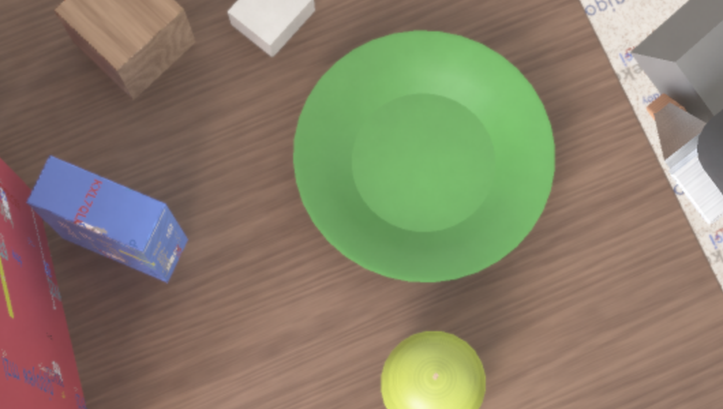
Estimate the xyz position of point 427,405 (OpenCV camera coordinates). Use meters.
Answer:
(0.036, 0.110, 0.727)

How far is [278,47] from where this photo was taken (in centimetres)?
83.0

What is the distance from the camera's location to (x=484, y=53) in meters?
0.811

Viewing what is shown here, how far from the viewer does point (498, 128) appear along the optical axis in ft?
2.666

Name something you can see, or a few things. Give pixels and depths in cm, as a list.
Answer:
- plate [423, 156]: 81.2 cm
- box [108, 218]: 71.8 cm

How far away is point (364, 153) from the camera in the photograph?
813 millimetres

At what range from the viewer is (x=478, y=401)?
0.739 metres

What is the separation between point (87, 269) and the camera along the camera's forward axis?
80.1cm

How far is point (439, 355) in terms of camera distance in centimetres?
73.3

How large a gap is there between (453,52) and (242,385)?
23.7 centimetres

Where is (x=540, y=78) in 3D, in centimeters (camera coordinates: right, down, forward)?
(11.1, -7.8, 82.8)

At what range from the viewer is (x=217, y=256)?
80.2 centimetres

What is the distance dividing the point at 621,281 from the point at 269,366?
21.6cm

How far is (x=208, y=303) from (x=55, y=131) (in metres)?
0.142
